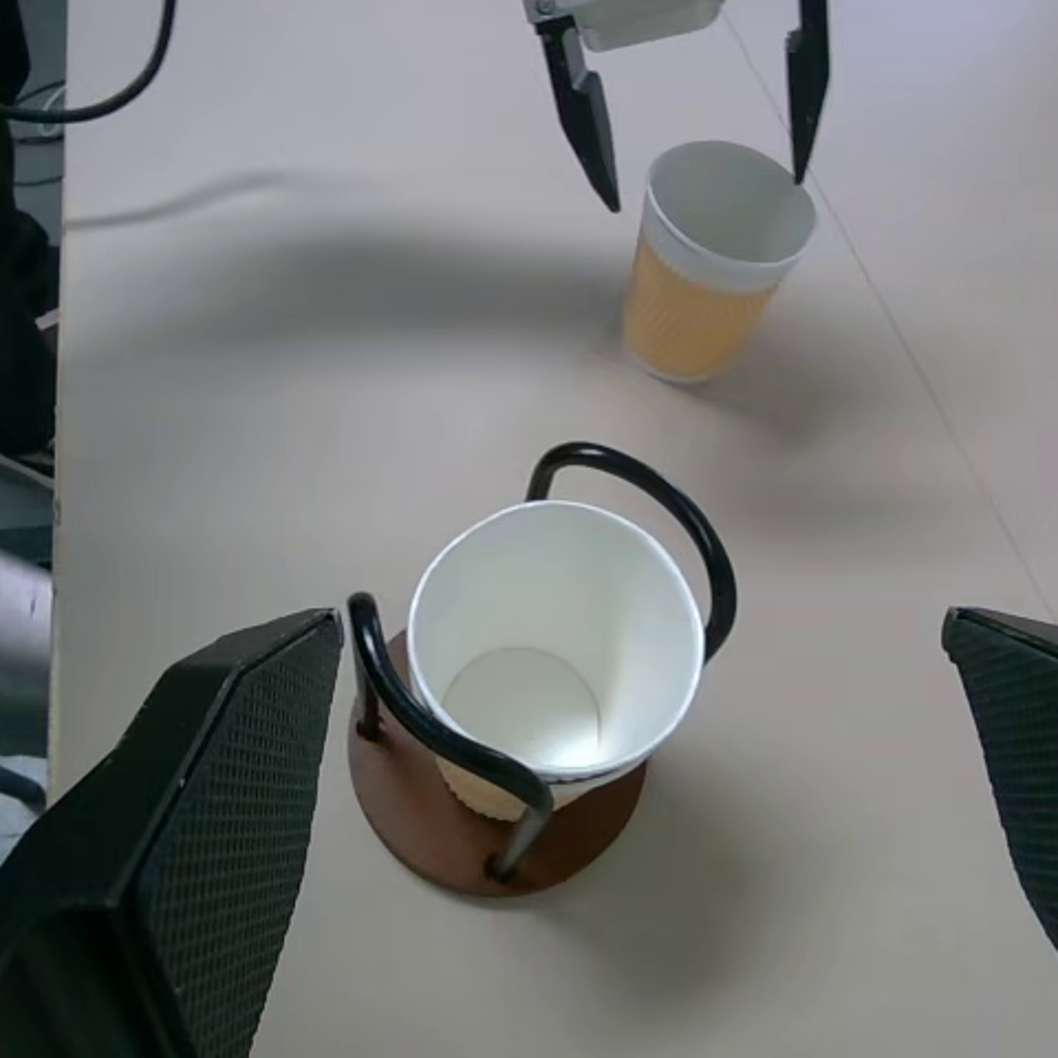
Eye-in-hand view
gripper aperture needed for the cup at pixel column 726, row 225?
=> 0.059 m
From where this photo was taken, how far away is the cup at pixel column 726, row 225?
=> 0.374 m
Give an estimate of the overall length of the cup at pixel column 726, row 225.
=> 0.101 m
